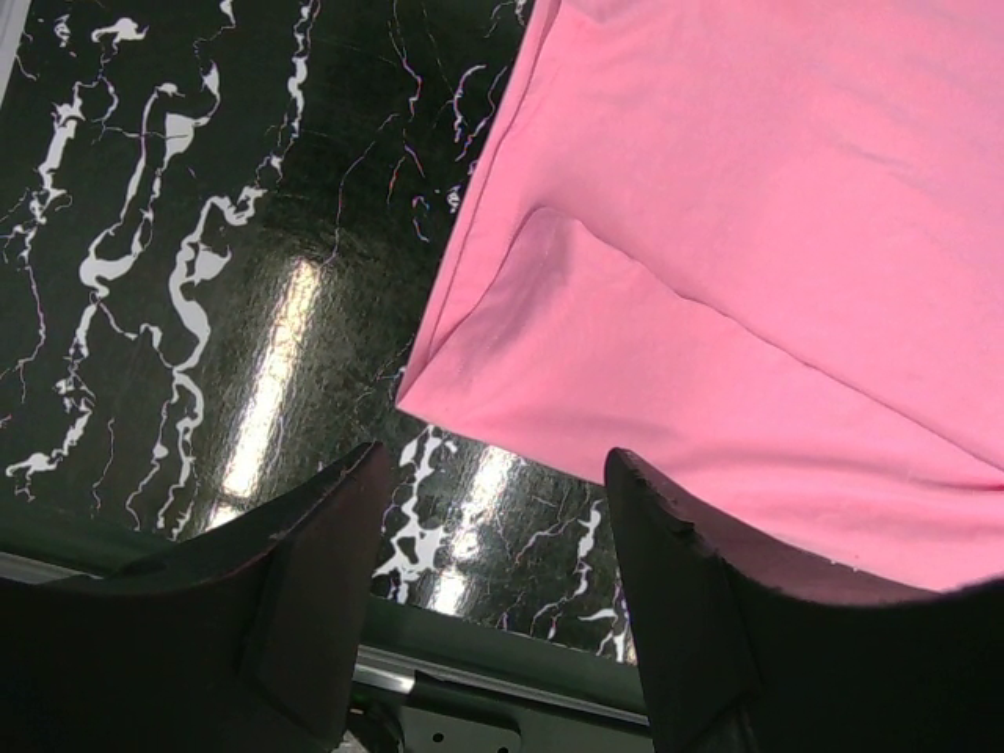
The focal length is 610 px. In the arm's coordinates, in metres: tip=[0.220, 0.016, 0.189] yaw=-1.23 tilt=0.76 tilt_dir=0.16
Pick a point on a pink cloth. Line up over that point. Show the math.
Pink cloth: at (723, 265)
Going straight down, the gripper lands at: (443, 376)
Error right in the image ≈ 0.156 m
Error up in the image ≈ 0.062 m
Image right, in the arm's axes = (cos(yaw), sin(yaw)) = (cos(-1.23), sin(-1.23)) = (0.334, -0.942)
Image up, in the arm's axes = (-sin(yaw), cos(yaw)) = (0.942, 0.334)
Move = error right · image right + error up · image up = 0.156 · (0.334, -0.942) + 0.062 · (0.942, 0.334) = (0.111, -0.126) m
Target = tip + move = (0.220, 0.016) + (0.111, -0.126) = (0.331, -0.110) m
Length of the move = √(0.111² + (-0.126)²) = 0.168 m
Lined up to begin with (within 0.02 m)? 0.168 ≥ 0.02, so no
